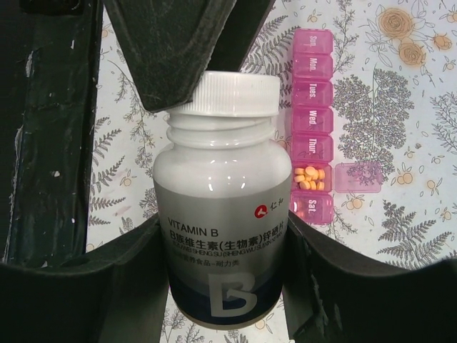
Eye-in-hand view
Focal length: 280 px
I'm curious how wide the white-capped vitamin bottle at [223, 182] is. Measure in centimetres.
4.5 cm

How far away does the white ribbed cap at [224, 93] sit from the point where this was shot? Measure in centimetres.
7.7 cm

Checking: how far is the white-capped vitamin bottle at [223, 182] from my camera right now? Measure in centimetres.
8.4 cm

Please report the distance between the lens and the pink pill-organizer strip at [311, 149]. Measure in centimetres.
26.6 cm

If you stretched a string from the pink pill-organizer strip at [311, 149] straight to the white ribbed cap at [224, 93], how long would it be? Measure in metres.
0.205 m

